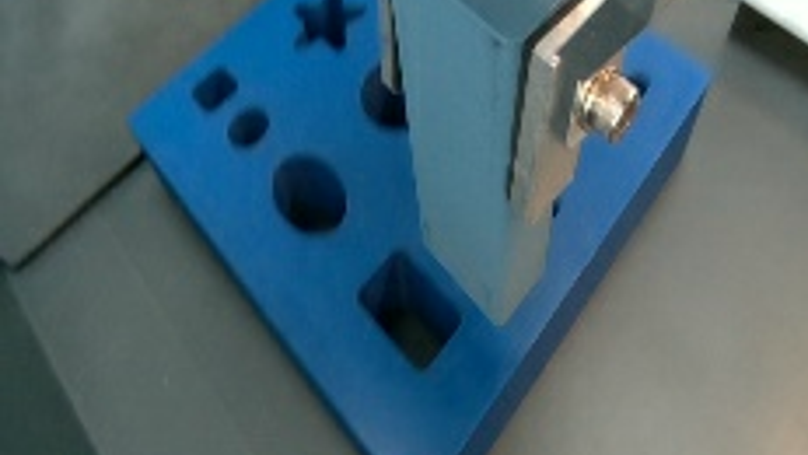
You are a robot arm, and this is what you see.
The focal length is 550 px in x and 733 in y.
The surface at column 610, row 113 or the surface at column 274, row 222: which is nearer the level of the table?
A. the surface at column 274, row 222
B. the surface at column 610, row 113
A
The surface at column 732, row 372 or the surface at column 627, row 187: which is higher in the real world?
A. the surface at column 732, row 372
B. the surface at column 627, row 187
B
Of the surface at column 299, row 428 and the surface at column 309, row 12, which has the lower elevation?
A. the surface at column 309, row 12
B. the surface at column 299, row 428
B
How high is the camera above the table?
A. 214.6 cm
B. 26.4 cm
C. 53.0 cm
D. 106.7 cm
B
